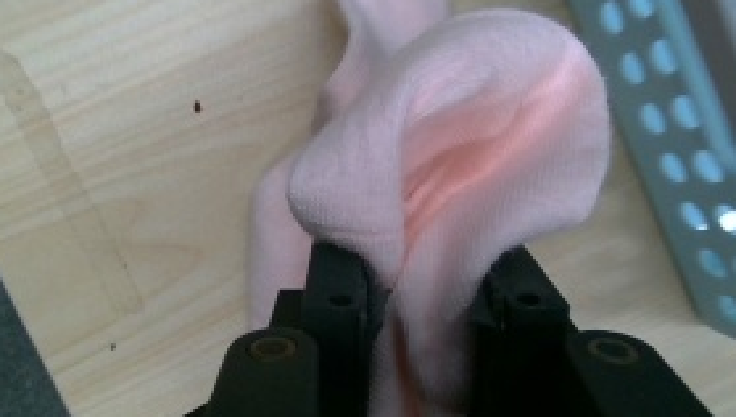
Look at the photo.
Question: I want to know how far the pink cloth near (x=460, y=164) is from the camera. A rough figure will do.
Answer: around 96 mm

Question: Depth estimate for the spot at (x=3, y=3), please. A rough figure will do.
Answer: around 170 mm

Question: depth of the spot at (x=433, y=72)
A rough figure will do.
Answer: around 89 mm

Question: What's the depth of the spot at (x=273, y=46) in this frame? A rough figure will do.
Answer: around 175 mm

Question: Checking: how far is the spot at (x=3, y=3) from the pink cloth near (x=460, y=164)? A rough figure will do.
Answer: around 154 mm

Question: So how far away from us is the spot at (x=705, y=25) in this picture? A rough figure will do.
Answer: around 105 mm

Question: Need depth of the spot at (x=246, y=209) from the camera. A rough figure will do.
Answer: around 177 mm

